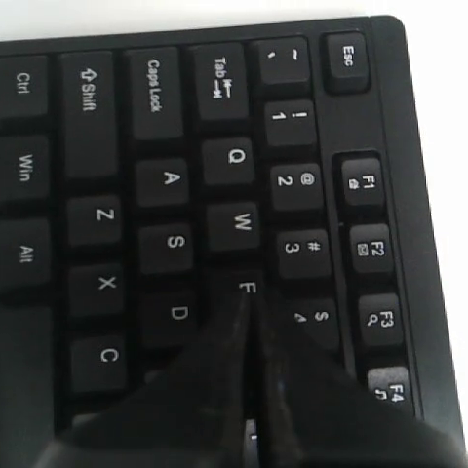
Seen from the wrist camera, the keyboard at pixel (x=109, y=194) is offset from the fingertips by 4 centimeters left.
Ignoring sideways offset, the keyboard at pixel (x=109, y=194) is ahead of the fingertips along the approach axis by 3 centimeters.
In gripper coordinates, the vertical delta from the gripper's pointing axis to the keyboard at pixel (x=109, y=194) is 3 centimeters up.
